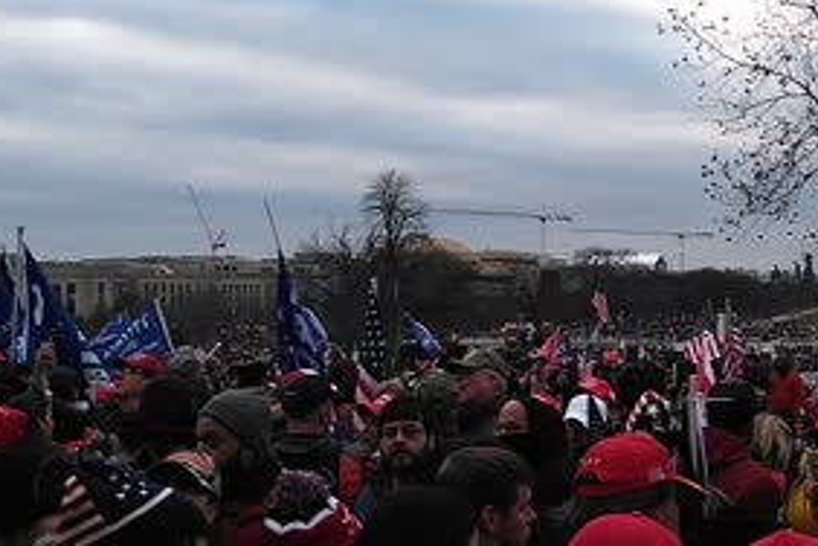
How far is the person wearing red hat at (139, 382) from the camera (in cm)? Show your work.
Opposite edges: (161, 358), (121, 409)
Actual size ≈ 41.4 cm
Apparent size = √((161 - 121)² + (409 - 358)²) = 65 px
Focal length ≈ 1660 px
Distance from the camera = focal length · actual size / apparent size = 1660 · 41.4 / 65 = 1057.3 cm
